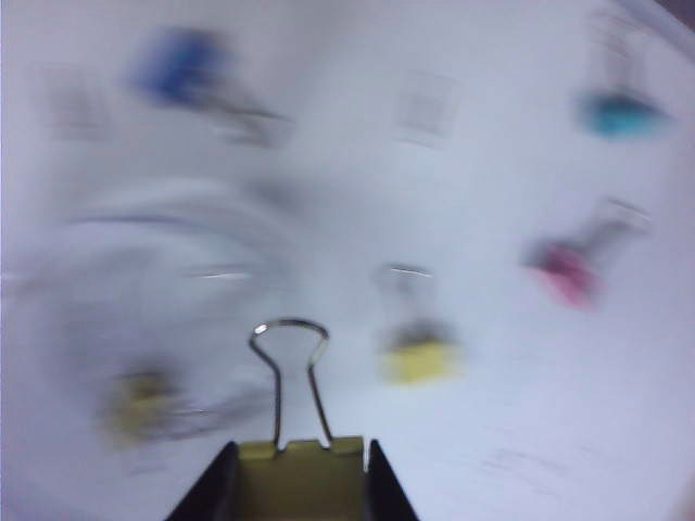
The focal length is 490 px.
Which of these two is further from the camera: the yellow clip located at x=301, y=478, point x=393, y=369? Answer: point x=393, y=369
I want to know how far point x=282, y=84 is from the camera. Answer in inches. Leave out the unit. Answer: 7.5
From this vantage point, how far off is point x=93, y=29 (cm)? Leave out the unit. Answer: 18.0
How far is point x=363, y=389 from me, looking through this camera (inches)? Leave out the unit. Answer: 8.4
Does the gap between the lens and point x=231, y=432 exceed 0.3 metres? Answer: no
